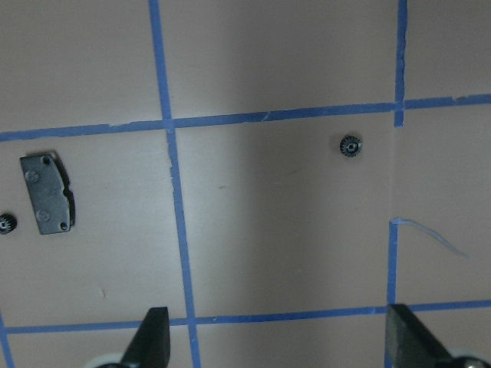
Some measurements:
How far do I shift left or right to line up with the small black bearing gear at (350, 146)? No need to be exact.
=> About 10 cm right.
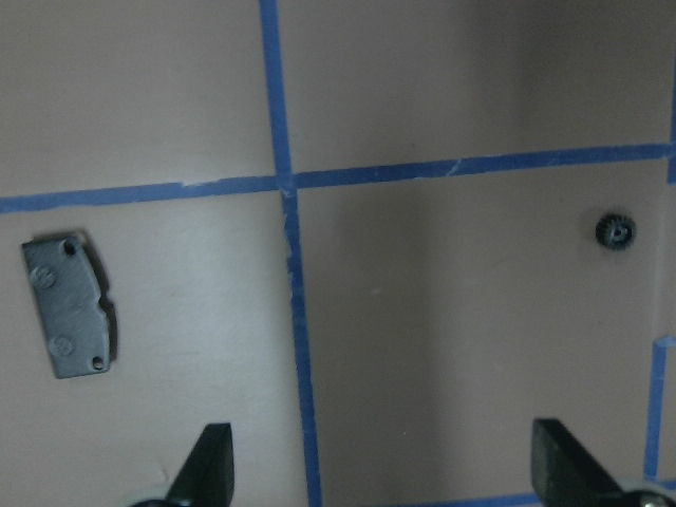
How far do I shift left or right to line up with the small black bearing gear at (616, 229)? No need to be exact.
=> About 16 cm right.
